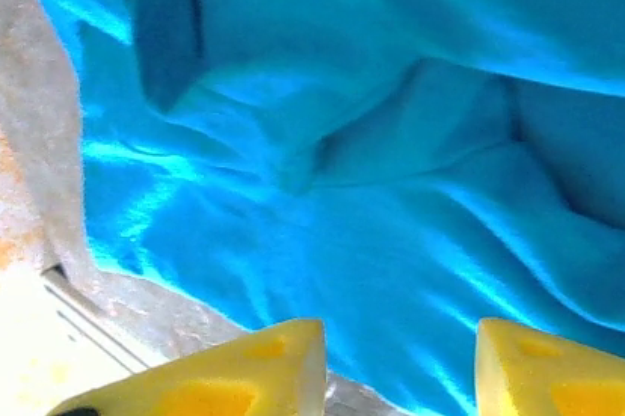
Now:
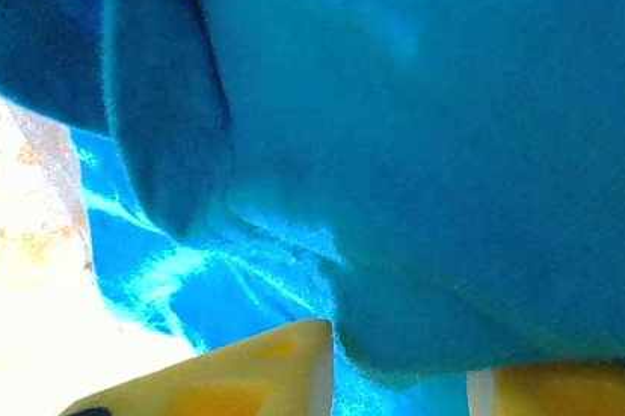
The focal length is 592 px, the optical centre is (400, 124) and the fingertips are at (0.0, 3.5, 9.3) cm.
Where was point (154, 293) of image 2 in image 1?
[130, 232]
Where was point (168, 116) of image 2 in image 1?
[164, 44]
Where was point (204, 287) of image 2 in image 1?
[172, 219]
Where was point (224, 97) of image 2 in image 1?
[200, 34]
